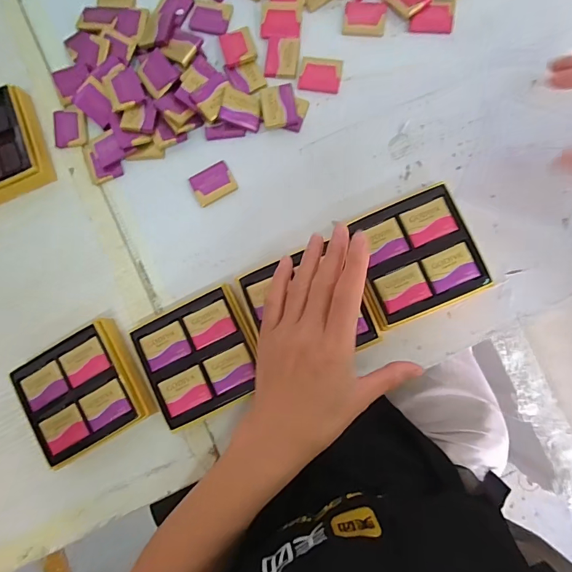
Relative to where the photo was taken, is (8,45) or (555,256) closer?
(555,256)

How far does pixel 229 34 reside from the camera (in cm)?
38.7

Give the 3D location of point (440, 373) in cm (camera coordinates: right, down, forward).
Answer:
(19.8, 11.3, 49.5)

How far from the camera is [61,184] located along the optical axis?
385 mm

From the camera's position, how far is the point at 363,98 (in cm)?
36.8

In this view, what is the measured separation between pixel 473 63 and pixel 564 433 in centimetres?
70.9

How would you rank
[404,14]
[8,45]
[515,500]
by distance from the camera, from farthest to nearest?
[515,500] > [8,45] > [404,14]

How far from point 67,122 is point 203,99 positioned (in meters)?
0.148

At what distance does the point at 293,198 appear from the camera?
0.364 meters

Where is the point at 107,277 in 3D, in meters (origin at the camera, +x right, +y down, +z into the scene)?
(-0.175, -0.008, 0.376)

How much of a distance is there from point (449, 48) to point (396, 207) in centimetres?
17.4

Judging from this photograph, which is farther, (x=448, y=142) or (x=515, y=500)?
(x=515, y=500)

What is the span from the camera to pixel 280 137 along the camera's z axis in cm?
37.1

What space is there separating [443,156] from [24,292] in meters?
0.430

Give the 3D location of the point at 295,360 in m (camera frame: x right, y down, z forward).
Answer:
(0.006, 0.051, 0.260)

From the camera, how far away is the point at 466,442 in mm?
483

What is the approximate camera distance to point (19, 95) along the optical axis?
0.379 meters

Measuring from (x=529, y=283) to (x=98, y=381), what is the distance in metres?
0.385

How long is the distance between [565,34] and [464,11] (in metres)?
0.095

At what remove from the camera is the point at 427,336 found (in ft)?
1.109

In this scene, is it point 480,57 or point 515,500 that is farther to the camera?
point 515,500

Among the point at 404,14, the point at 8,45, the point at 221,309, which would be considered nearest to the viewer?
the point at 221,309

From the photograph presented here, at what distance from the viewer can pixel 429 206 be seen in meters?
0.321
